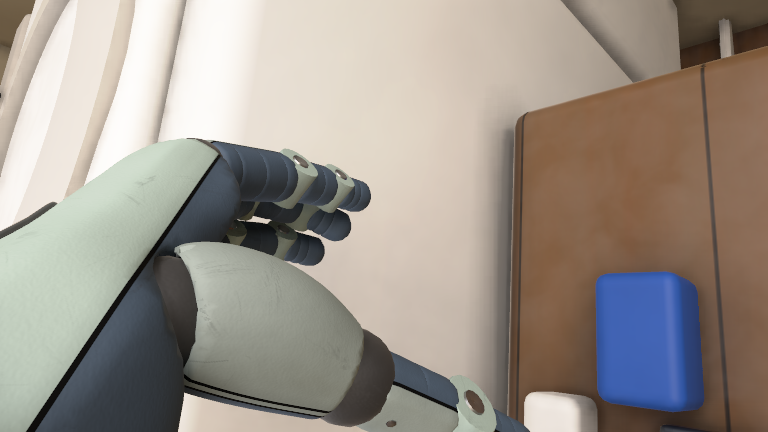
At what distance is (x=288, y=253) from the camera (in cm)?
18.3

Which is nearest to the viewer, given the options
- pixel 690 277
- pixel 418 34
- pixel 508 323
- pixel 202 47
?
pixel 202 47

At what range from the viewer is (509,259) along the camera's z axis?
46.0 cm

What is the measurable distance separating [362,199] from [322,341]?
0.098m

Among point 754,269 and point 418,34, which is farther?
point 418,34

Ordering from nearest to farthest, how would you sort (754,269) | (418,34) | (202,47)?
(202,47)
(754,269)
(418,34)

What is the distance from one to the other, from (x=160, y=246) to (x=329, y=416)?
0.044 m

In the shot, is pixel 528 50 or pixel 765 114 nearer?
pixel 765 114

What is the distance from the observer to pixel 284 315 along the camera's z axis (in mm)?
82

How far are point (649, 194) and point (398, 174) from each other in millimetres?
180

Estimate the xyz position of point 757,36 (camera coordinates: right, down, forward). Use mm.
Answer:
(778, -374, 1060)

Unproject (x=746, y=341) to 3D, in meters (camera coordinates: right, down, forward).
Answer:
(0.218, 0.075, 0.306)

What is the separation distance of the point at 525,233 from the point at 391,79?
6.70 inches

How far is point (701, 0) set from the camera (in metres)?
1.004

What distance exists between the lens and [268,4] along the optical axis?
0.298 meters

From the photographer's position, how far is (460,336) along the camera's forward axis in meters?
0.396

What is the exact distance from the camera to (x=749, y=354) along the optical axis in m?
0.303

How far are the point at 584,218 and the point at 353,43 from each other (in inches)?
8.58

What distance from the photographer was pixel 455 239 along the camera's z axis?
0.405m

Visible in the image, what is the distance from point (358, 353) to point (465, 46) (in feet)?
1.318

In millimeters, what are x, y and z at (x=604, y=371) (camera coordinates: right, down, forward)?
(135, 95, 311)

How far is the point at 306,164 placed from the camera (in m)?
0.154

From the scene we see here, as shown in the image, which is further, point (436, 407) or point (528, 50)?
point (528, 50)
